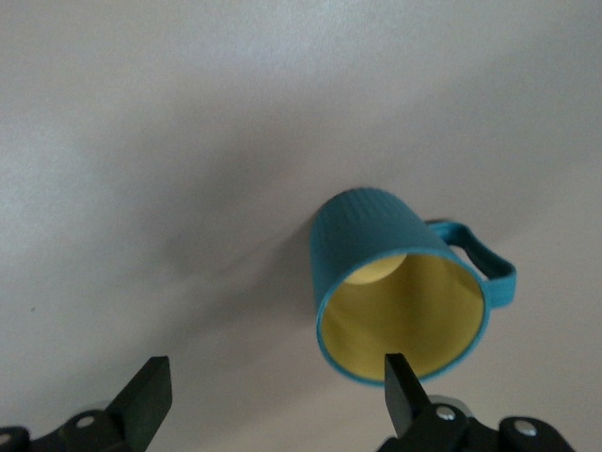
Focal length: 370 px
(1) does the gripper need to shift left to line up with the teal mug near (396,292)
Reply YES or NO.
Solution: NO
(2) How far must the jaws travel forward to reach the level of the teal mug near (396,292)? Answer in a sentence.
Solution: The fingertips would draw even with the teal mug near (396,292) after a forward move of 9.0 cm.
